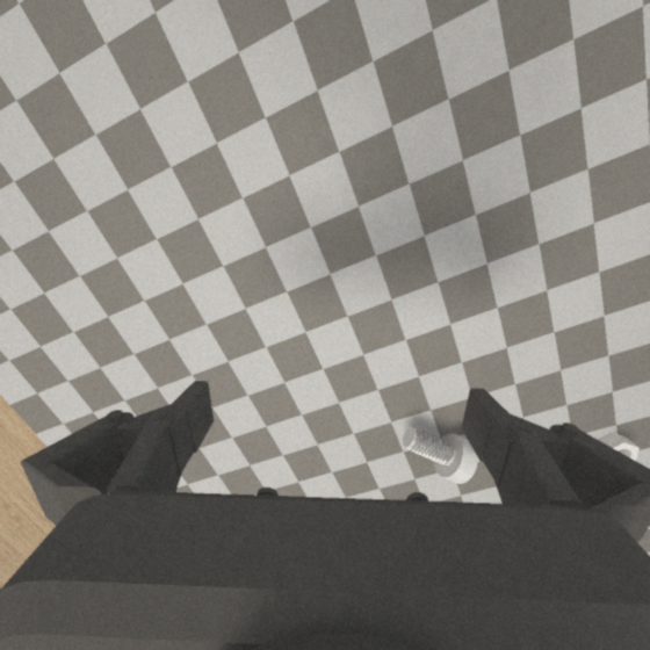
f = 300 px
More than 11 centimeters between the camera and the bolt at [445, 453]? yep
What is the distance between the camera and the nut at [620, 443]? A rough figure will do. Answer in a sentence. That's 26 centimeters.
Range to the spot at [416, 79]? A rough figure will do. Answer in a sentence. Its depth is about 19 centimeters.
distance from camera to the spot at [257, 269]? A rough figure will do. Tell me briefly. Maybe 23 centimeters.
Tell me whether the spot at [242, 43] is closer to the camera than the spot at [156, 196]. yep
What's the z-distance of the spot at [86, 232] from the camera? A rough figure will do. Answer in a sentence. It's roughly 23 centimeters from the lens.
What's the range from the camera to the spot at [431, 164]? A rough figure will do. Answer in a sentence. The camera is 20 centimeters from the spot at [431, 164].
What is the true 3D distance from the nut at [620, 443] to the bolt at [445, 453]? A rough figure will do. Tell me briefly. About 15 centimeters, straight-line.
